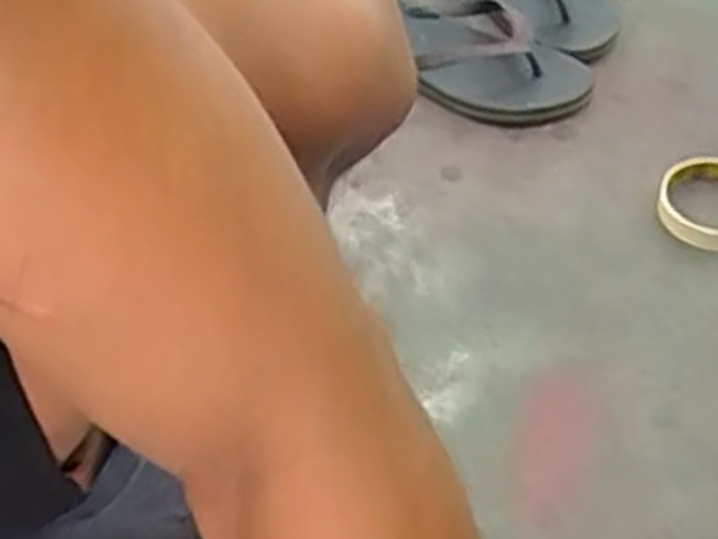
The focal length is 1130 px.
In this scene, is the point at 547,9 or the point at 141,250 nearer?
the point at 141,250

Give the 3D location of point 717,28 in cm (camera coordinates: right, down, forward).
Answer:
(33.3, -22.5, 103.3)

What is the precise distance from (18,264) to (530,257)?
24.01 inches

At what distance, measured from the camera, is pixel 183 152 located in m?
0.277

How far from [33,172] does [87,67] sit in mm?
26

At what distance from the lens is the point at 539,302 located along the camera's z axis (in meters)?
0.811

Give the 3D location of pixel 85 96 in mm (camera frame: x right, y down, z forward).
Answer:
(-61, -39, 255)

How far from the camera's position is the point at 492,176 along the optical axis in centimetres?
89.6

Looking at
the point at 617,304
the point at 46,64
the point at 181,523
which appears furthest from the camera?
the point at 617,304

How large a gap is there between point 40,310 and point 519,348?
1.806ft

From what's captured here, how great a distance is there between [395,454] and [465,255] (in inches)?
21.01

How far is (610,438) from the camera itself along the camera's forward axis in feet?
2.400

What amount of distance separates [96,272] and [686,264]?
631 mm

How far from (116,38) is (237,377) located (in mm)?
90

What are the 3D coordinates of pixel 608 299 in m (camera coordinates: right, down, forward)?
(0.181, 0.022, 0.808)

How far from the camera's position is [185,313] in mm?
281

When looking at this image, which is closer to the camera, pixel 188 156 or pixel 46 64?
pixel 46 64

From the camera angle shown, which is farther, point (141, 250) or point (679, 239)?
point (679, 239)

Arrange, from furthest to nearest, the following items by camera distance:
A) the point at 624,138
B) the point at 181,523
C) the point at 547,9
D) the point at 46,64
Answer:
1. the point at 547,9
2. the point at 624,138
3. the point at 181,523
4. the point at 46,64

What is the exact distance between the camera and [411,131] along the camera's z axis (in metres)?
0.935

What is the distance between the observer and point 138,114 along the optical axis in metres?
0.266

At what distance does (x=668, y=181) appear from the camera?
0.859 metres

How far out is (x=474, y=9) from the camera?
1000 millimetres
